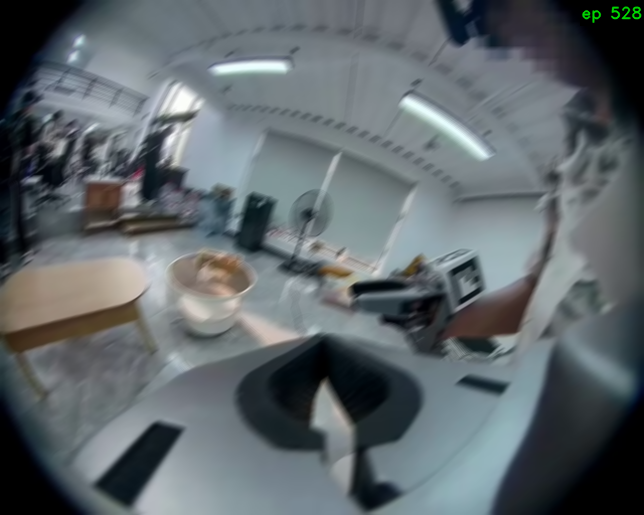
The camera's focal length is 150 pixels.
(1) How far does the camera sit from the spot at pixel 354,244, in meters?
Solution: About 3.50 m.
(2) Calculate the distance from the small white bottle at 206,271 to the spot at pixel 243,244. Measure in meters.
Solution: About 2.17 m.
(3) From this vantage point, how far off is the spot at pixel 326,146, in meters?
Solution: About 3.04 m.
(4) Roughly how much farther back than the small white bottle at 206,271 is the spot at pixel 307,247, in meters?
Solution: About 2.58 m.
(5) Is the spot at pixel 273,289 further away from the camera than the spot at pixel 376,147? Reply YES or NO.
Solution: NO.
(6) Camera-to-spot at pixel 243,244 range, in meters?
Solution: About 2.86 m.
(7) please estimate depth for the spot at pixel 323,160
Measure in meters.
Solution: About 3.12 m.
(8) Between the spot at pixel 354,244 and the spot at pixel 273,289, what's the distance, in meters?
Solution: About 2.17 m.
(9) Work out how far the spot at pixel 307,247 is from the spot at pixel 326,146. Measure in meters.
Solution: About 2.41 m.
